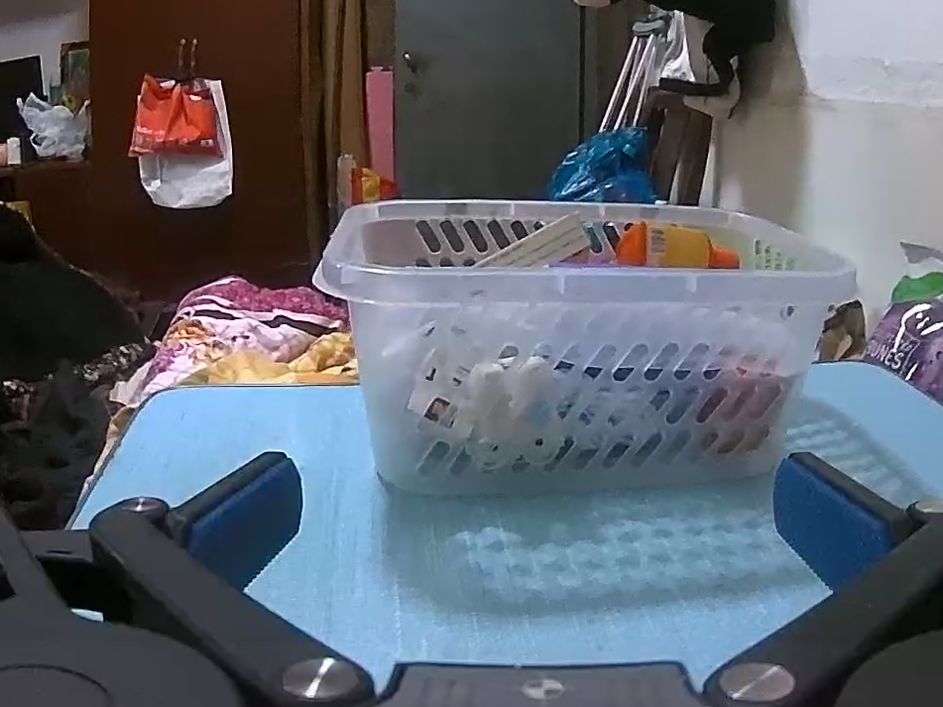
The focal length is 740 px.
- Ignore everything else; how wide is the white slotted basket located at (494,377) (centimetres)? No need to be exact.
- Approx. 24cm.
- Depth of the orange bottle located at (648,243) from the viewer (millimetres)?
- Approx. 471mm.
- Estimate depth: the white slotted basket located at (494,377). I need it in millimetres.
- Approx. 360mm.
